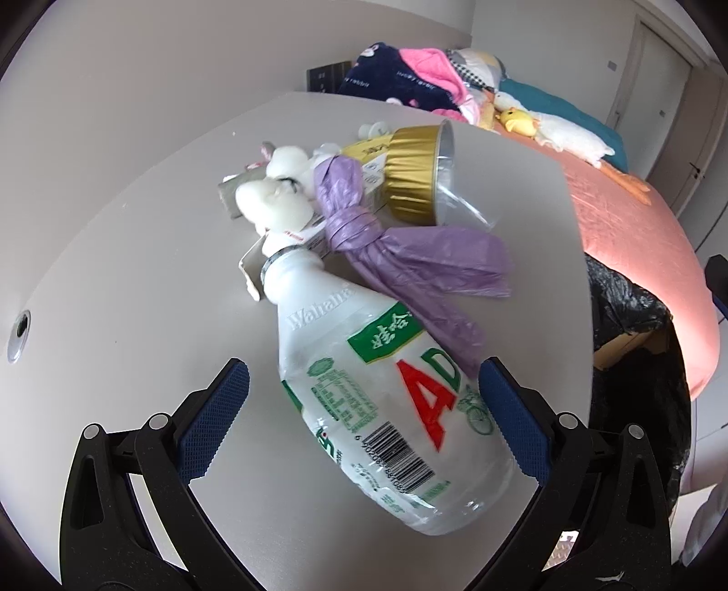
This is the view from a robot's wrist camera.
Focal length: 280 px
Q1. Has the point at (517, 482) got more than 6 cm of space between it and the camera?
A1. Yes.

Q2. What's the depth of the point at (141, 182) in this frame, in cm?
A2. 24.2 cm.

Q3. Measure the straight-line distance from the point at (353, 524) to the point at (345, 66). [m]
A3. 0.755 m.

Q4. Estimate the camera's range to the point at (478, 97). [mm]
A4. 1163 mm.

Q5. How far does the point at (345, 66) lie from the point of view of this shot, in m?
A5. 0.506 m.

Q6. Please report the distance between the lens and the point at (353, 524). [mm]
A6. 92 mm.

